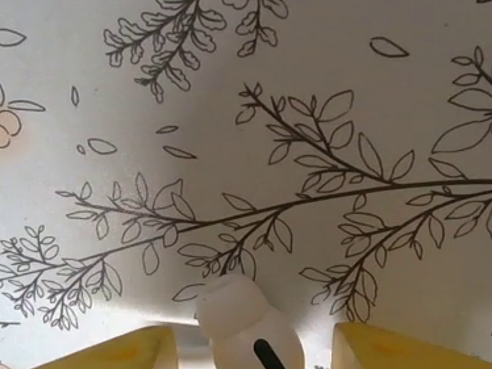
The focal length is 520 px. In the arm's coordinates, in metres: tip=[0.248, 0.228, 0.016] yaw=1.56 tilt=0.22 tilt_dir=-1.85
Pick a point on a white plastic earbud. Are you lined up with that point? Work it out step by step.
White plastic earbud: at (254, 343)
Spot straight below the gripper: (255, 347)
Offset right in the picture ≈ 0.001 m
Offset up in the picture ≈ 0.005 m
Picture right, in the arm's axes = (cos(yaw), sin(yaw)) = (cos(1.56), sin(1.56)) = (0.011, 1.000)
Picture up, in the arm's axes = (-sin(yaw), cos(yaw)) = (-1.000, 0.011)
Move = offset right * picture right + offset up * picture up = 0.001 * (0.011, 1.000) + 0.005 * (-1.000, 0.011) = (-0.005, 0.001) m
Target = tip + move = (0.248, 0.228) + (-0.005, 0.001) = (0.243, 0.229) m
Distance to move = sqrt((-0.005)^2 + 0.001^2) = 0.005 m
Lined up (within 0.02 m)? 0.005 < 0.02, so yes
